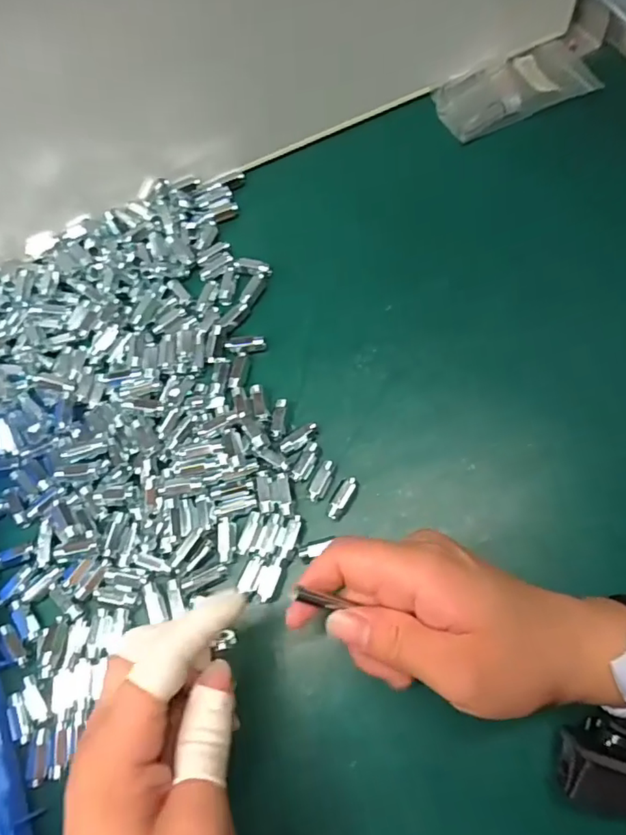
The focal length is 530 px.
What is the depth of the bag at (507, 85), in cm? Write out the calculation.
Endpoints: (439, 119), (583, 61)
True size: about 12.8 cm
Size in pixels = sqrt((583 - 439)^2 + (119 - 61)^2) = 155 px
Distance = focal length * true size / size in pixels = 530 * 12.8 / 155 = 43.8 cm
